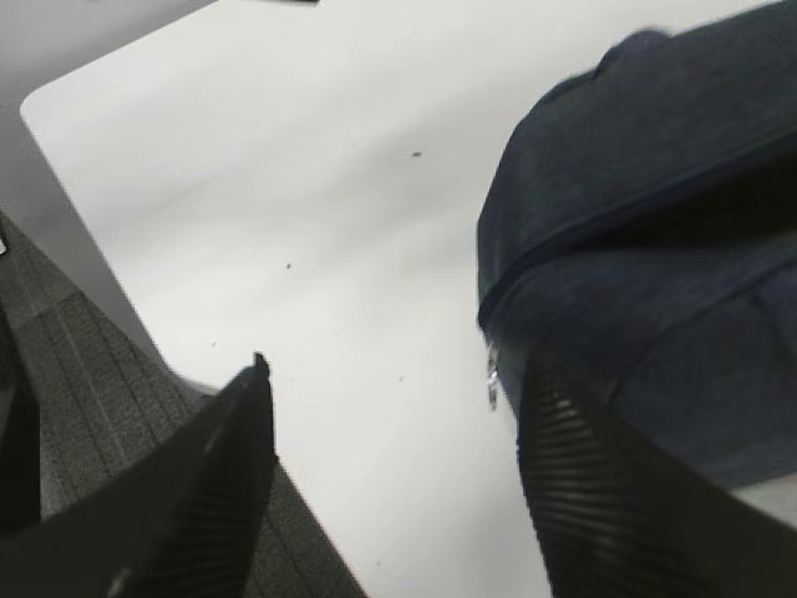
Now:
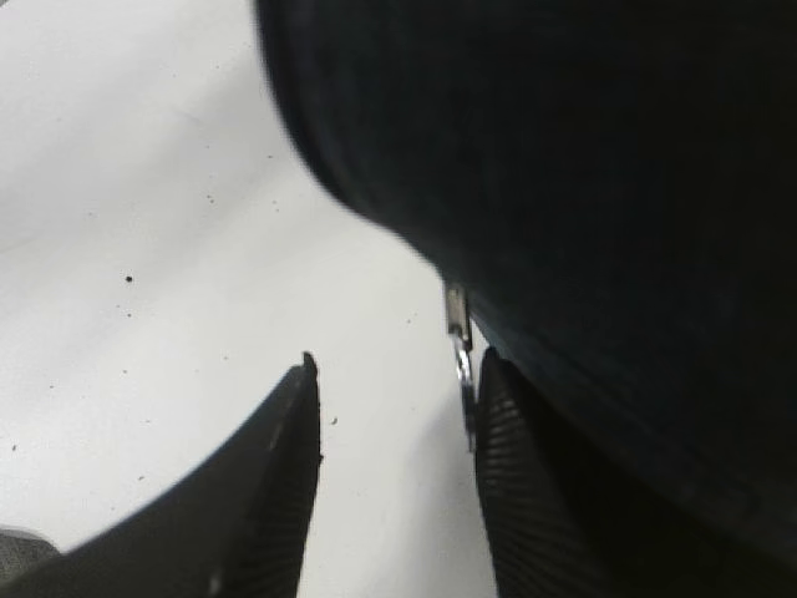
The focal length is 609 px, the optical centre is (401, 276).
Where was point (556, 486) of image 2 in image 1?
on the gripper
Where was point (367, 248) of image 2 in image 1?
[434, 300]
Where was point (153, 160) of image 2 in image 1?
[309, 194]
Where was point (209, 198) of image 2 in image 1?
[343, 235]
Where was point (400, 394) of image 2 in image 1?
[435, 385]
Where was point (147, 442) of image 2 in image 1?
[293, 371]
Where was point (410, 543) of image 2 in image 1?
[425, 455]
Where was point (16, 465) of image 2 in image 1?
[212, 362]
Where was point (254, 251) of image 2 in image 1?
[367, 279]
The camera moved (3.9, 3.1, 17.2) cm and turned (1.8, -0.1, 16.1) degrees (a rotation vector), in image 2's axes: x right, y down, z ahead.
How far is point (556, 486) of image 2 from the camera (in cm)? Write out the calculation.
Match in image 1: it moves with the camera, so can't triangulate
Depth by eye ≈ 7.7 cm
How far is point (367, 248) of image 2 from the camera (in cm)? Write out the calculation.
Match in image 1: (434, 300)
Lens distortion: small
Without the rotation = (434, 300) rotated by (-1.8, 0.1, -16.1) degrees = (443, 309)
Parallax in x = 443 − 367 = 76 px
Pixels from centre = 443 − 401 = 42 px
Depth = (focal length × move right − pixels from centre × move ahead) / parallax = (609 × 3.9 − 42 × 17.2) / 76 = (2375.1 − 722.4) / 76 = 1652.7 / 76 = 21.7 cm
